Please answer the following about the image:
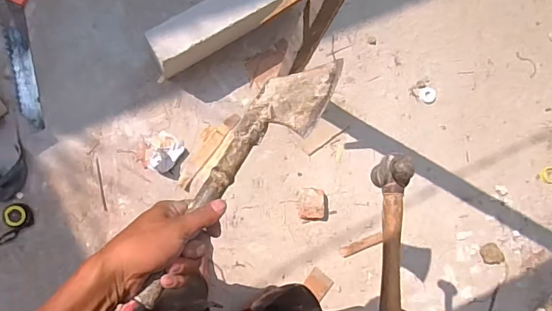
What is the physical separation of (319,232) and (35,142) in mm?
896

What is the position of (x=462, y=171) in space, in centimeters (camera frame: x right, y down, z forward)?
(62.5, 5.4, 147.6)

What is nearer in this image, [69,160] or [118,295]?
[118,295]

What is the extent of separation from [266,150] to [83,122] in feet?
1.839

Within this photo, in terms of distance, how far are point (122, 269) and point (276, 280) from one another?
39.32 inches

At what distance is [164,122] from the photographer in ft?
4.323

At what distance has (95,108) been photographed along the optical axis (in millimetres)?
1294

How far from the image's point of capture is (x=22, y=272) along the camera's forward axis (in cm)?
120.4

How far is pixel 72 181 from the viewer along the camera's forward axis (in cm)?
125.3

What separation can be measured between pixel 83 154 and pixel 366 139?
88.9cm

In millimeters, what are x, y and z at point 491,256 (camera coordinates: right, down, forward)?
(688, 323, 1401)

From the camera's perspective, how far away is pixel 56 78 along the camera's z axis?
1279 millimetres

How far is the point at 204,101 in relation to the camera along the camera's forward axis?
1.362 metres

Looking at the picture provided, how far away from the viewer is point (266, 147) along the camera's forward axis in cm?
135.9

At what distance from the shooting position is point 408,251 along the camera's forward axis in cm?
142.4

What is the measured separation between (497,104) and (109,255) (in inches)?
57.14

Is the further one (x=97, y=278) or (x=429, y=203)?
(x=429, y=203)

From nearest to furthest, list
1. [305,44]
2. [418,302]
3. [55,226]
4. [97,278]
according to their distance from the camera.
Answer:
[97,278] < [305,44] < [55,226] < [418,302]

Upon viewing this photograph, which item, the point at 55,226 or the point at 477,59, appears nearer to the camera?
the point at 55,226

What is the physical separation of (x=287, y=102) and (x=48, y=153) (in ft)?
3.274

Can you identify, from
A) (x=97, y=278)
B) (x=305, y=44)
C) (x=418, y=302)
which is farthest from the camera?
(x=418, y=302)

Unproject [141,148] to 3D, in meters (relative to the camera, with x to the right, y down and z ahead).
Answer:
(-0.407, -0.021, 1.299)

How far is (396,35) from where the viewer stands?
1.472 meters
